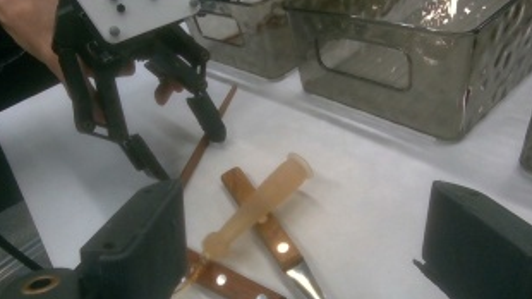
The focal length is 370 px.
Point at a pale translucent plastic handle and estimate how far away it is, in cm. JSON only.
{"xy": [292, 172], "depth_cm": 22.8}
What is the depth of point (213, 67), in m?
0.422
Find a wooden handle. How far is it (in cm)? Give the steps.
Pixel: (217, 277)
Opposite edges: (225, 298), (237, 274)
Size in the image = sqrt((237 - 225)^2 + (298 - 274)^2) = 27 px
Actual size ≈ 1.4 cm
Depth = focal length * actual size / size in the image = 370 * 1.4 / 27 = 19.2 cm
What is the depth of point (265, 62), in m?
0.358
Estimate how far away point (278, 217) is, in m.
0.237
